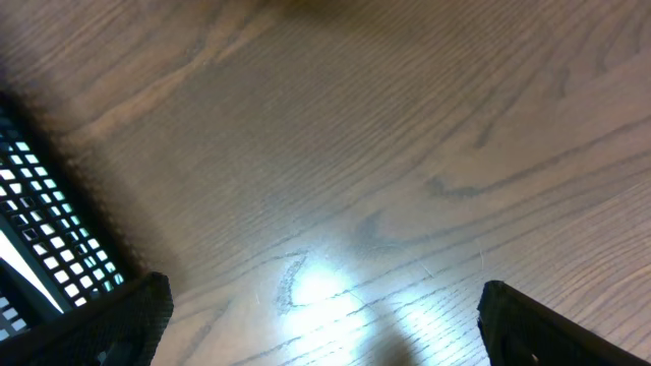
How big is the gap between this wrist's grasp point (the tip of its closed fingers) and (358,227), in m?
0.202

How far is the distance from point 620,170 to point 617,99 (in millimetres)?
60

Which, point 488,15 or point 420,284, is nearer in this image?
point 488,15

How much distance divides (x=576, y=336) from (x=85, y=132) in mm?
353

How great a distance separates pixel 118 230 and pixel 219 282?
104 millimetres

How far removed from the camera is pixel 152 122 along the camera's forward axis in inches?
11.31

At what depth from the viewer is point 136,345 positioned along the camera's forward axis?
3.27 inches

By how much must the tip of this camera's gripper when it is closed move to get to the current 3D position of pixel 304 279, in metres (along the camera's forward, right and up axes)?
(0.209, -0.016, -0.055)

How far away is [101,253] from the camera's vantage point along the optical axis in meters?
0.281

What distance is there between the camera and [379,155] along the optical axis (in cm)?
28.4

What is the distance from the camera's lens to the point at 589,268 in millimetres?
291

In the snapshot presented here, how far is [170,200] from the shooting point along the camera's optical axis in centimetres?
29.7

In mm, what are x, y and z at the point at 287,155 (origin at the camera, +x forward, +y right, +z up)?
(287, -31, 23)

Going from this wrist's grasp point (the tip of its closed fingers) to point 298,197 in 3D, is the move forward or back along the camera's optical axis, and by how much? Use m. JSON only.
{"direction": "forward", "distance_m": 0.198}

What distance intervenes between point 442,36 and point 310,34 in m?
0.108

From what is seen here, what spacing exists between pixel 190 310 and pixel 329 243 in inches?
5.83

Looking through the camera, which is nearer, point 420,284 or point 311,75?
point 311,75

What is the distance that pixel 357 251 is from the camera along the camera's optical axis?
29.8 cm

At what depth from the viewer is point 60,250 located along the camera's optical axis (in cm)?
24.5

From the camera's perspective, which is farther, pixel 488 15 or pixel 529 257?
pixel 529 257

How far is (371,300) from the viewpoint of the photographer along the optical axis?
0.304 m

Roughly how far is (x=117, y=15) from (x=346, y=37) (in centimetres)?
19.3

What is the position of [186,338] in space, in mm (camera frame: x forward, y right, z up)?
(317, -131, -151)

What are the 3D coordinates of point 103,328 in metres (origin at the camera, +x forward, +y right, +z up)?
(0.071, -0.048, -0.032)

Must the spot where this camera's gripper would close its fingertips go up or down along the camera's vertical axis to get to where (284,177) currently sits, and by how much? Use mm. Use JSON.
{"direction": "up", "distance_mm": 39}
